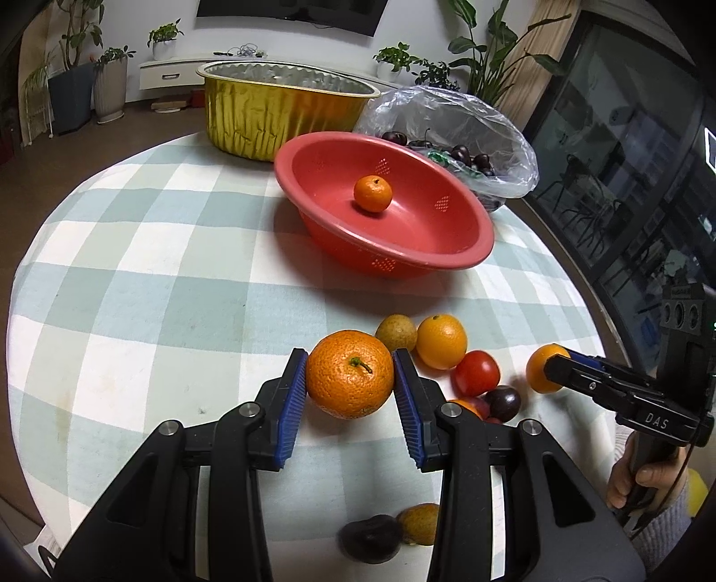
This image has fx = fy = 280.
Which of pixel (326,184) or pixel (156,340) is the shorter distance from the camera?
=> Pixel (156,340).
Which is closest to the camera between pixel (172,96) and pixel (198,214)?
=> Pixel (198,214).
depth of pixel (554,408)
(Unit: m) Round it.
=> 0.19 metres.
